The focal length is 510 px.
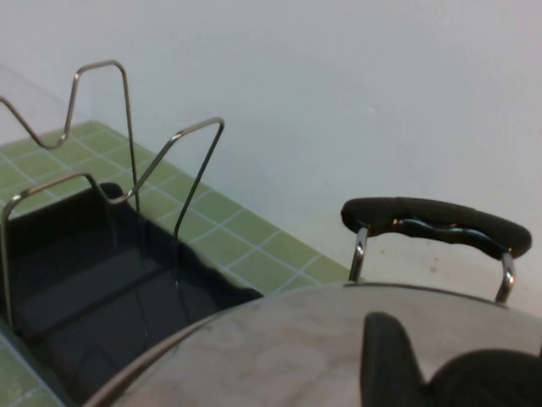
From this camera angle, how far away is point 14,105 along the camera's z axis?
2.266ft

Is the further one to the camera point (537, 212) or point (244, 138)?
point (244, 138)

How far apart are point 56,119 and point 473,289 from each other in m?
0.537

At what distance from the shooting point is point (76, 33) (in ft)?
1.965

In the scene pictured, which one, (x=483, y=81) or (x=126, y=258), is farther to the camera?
(x=126, y=258)

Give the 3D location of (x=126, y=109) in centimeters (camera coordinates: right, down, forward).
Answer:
(-16.2, -11.9, 58.6)

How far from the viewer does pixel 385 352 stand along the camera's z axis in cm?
9.6

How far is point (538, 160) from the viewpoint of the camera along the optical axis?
12.27 inches

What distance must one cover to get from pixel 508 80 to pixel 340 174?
0.150 m

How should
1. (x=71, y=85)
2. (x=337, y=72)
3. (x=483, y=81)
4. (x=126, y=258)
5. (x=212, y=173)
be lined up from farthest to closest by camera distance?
(x=71, y=85)
(x=212, y=173)
(x=126, y=258)
(x=337, y=72)
(x=483, y=81)

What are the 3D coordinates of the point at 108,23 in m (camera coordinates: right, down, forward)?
(-0.169, -0.201, 0.545)

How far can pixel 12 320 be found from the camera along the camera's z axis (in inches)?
14.35

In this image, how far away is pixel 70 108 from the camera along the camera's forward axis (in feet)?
2.215

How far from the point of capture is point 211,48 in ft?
1.493

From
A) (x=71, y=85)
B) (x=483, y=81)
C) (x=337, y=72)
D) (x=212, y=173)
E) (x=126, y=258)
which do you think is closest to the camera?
(x=483, y=81)

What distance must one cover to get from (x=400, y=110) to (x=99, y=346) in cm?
26.9

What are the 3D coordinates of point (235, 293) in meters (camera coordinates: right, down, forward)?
(-0.027, 0.063, 0.408)

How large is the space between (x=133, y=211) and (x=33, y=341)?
14.9 centimetres

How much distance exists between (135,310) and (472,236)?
0.858 feet

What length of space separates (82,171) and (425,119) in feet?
1.188

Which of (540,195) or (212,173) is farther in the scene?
(212,173)

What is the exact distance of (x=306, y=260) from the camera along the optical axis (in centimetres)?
46.6

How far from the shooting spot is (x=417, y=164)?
1.207 feet
